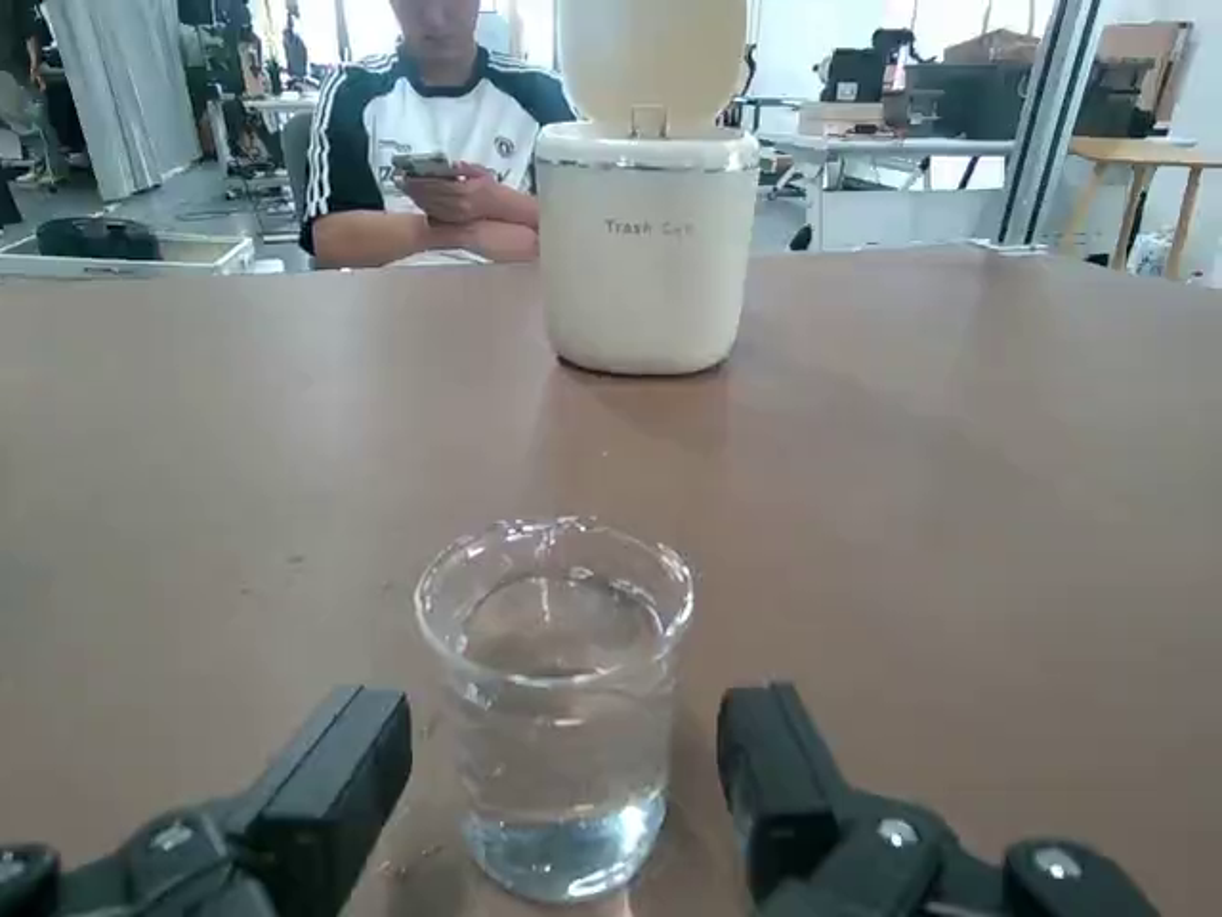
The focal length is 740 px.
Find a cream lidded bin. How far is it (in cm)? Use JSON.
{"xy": [646, 243], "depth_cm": 40.9}
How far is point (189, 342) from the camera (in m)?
0.504
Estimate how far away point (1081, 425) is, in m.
0.409
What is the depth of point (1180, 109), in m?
3.658
